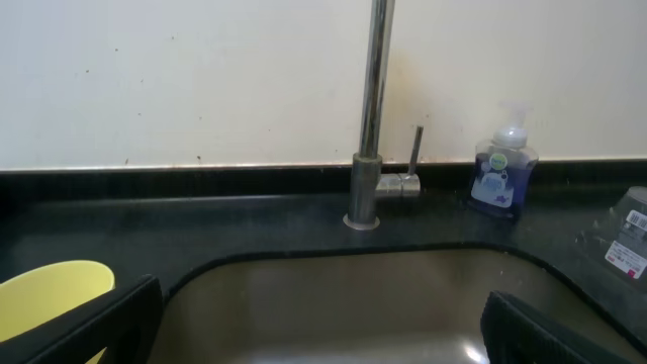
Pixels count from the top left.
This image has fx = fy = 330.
Which side of the fingers is the yellow cup located at column 51, row 296 on, and how far over?
=> It comes to 0.197 metres left.
Which side of the fingers is the soap bottle located at column 502, row 173 on, and how far over?
=> It comes to 0.243 metres right.
What's the approach distance from the fingertips to the yellow cup located at column 51, row 296?
=> Looks like 0.097 metres.
how far do I still have to push forward to be even with the soap bottle located at column 502, row 173
=> About 0.343 metres.
